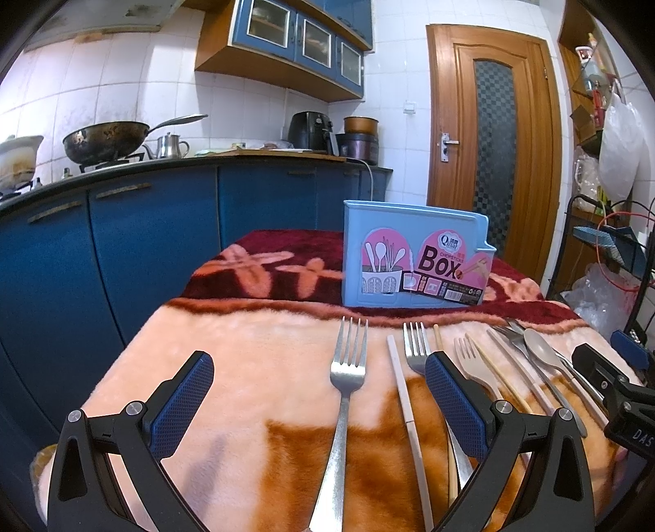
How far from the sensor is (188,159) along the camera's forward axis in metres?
0.528

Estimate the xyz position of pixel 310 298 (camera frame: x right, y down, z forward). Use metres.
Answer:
(-0.013, 0.022, 0.290)

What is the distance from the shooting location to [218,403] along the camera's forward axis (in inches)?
5.73

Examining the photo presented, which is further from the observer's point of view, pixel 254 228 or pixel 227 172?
pixel 254 228

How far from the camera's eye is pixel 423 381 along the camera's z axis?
170 millimetres

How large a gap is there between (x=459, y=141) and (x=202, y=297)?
1518 millimetres

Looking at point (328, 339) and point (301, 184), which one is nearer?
point (328, 339)

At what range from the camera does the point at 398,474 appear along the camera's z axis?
0.103 metres

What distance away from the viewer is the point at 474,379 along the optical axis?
0.161 meters

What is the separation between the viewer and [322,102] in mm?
1539

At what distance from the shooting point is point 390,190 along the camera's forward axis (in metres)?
1.594

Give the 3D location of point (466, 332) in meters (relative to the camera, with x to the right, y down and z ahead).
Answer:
(0.146, 0.053, 0.221)

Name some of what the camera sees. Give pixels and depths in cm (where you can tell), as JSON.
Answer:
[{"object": "pale chopstick", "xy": [403, 393], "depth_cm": 15.6}, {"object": "blue kitchen counter", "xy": [163, 213], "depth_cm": 54.7}, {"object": "steel fork", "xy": [345, 393], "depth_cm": 16.1}, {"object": "wok", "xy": [104, 140]}]

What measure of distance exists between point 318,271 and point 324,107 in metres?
1.758

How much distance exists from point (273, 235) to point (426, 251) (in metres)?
0.348

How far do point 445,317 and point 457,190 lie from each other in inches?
52.71

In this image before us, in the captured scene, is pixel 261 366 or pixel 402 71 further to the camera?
pixel 402 71

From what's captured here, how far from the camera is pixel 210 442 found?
0.116 metres
